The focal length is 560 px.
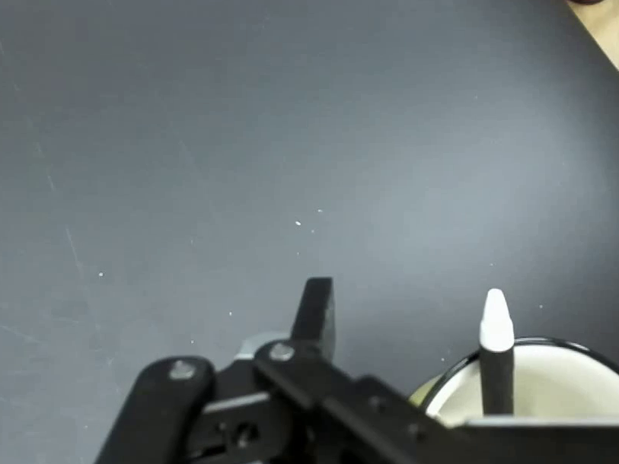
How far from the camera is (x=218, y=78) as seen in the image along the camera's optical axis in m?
0.31

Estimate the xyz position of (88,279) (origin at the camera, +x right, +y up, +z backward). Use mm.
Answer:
(-103, -23, -281)

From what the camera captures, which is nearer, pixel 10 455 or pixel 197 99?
pixel 10 455

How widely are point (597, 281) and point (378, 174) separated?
128 mm

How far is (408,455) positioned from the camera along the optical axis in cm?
7.9

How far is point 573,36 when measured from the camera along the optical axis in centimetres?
32.0

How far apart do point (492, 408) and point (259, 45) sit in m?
0.23

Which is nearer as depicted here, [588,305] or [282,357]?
[282,357]

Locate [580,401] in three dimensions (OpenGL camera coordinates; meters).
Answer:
(0.091, -0.057, -0.178)

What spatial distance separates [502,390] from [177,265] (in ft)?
0.56

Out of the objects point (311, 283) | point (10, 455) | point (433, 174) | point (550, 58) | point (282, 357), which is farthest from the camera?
point (550, 58)

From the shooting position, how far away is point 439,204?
290 millimetres

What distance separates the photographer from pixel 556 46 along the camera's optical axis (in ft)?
1.04

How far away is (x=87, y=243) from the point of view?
28.7 centimetres

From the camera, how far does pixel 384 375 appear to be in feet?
0.87

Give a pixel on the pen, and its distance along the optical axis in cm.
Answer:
(498, 375), 16.9 cm

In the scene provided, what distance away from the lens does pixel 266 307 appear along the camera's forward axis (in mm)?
276

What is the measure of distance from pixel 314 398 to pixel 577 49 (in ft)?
1.01
